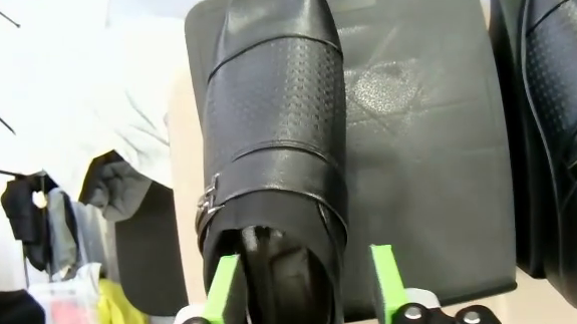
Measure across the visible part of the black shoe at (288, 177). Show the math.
True size ~ 6.8 cm
Opposite edges: (206, 174), (344, 179)
Size in pixels = sqrt((344 - 206)**2 + (179 - 174)**2) = 138 px
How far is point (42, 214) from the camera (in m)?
1.206
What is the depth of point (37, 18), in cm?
166.7
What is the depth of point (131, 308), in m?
1.200
